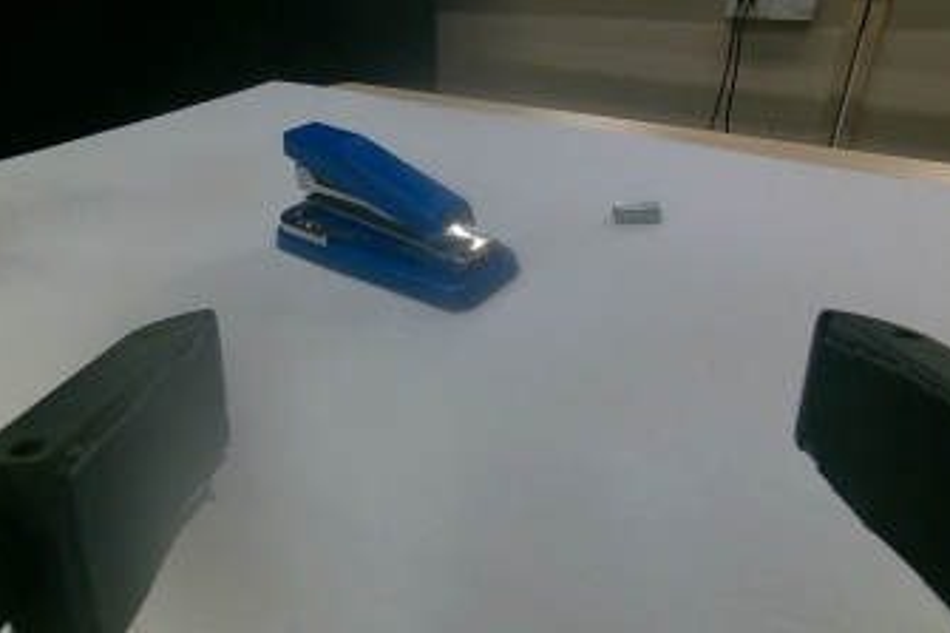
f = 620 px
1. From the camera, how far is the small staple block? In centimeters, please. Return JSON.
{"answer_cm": 33.3}
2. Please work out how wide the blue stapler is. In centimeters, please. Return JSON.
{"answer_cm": 5.8}
